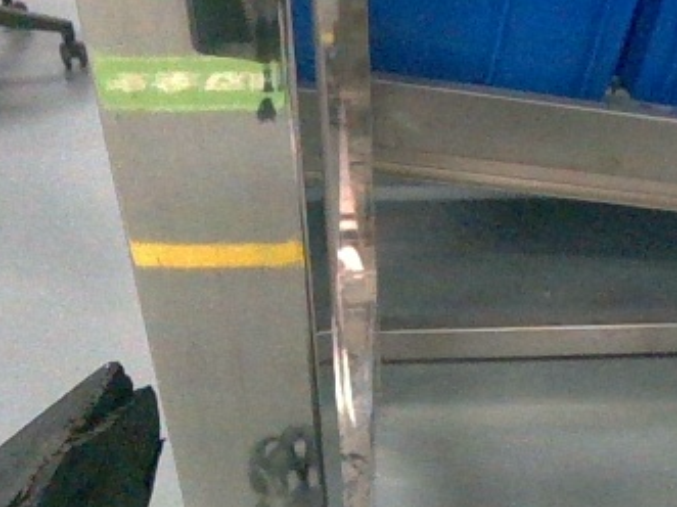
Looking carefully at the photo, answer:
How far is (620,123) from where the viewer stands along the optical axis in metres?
0.80

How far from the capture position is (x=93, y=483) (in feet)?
0.29

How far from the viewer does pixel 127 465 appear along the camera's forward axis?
9.6cm

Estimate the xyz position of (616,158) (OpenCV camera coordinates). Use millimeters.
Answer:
(285, -98, 822)

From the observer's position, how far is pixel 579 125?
0.80 m

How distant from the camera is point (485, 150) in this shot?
823 millimetres

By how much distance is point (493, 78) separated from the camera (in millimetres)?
832

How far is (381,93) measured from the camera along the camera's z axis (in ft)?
2.60

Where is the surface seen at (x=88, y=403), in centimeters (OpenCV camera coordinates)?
(-2.6, 1.6, 9.1)

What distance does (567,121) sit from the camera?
0.80 m

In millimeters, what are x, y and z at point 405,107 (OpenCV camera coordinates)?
(66, -144, 799)

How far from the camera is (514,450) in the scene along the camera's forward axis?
842 millimetres
